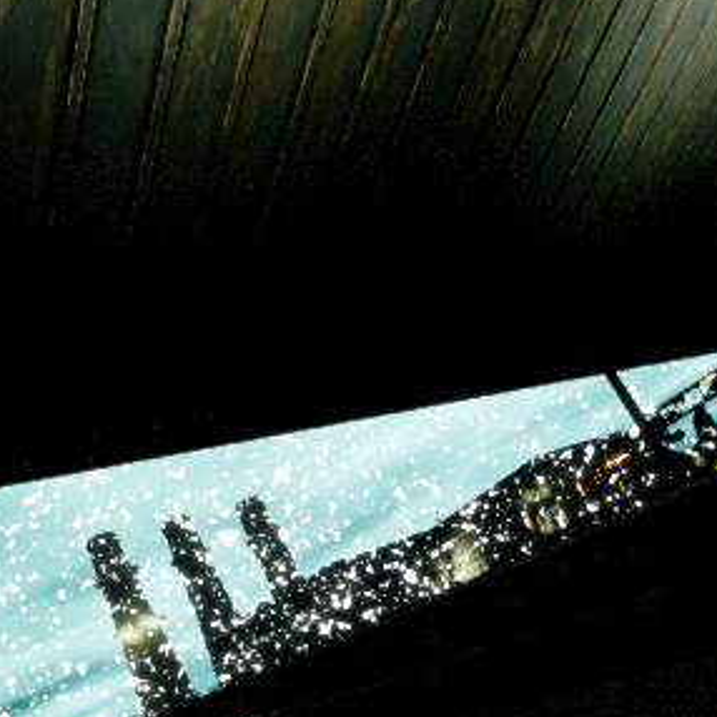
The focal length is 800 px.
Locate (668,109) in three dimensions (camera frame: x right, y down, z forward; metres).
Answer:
(2.84, -2.25, 8.07)

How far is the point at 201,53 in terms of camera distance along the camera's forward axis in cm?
445

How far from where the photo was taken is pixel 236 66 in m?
4.64

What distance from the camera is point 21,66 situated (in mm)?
3847

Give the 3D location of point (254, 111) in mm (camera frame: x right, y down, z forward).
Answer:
(-630, -1392, 4873)

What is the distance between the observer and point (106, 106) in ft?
13.9

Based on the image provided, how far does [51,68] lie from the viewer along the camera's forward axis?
3.95m

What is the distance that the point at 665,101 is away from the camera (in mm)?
7960

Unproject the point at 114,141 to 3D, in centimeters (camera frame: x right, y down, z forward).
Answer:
(-131, -111, 436)

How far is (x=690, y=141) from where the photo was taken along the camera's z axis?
28.7 feet

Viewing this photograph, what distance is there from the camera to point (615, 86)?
7.27 metres

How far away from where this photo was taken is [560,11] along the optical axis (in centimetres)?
625
